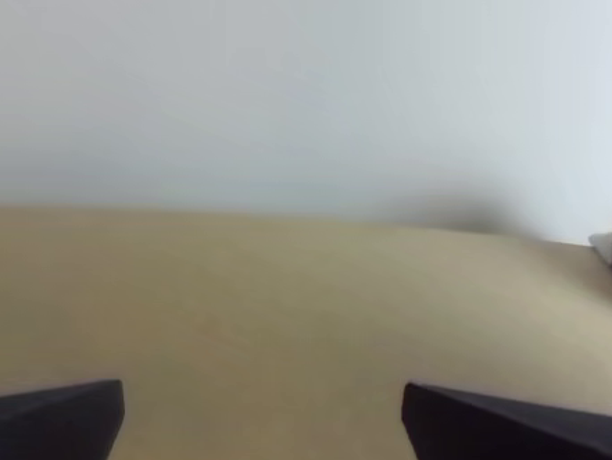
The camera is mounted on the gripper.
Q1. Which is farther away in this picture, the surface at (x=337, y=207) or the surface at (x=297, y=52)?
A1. the surface at (x=337, y=207)

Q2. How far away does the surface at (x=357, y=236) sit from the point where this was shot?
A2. 56.8 centimetres

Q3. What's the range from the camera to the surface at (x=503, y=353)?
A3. 39.0 centimetres

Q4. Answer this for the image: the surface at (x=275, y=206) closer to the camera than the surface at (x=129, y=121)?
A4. no

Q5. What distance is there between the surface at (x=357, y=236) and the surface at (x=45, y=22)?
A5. 48.5 centimetres

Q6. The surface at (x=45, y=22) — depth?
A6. 51.2 centimetres

